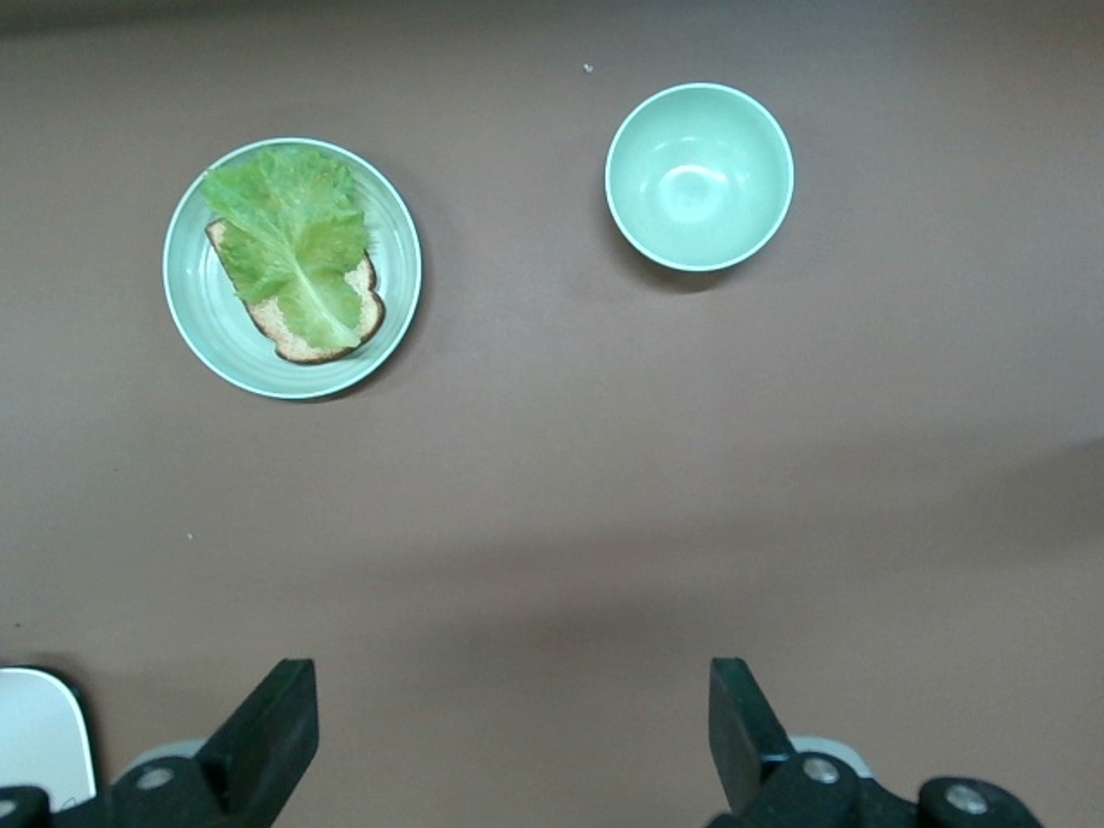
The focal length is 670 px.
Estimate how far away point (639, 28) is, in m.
0.527
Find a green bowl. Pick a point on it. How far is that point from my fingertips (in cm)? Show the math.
Where the fingertips would meet: at (515, 674), depth ≈ 16.4 cm
Green bowl: at (699, 163), depth ≈ 51.2 cm
Forward = object depth - fingertip depth = 51.2 - 16.4 = 34.8 cm
Right of the fingertips ≈ 12.0 cm
Down from the fingertips ≈ -26.1 cm
Distance = √(forward² + right² + down²) = √(34.8² + 12.0² + (-26.1)²) = 45.1 cm
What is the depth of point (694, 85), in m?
0.475
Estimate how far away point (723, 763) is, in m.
0.137
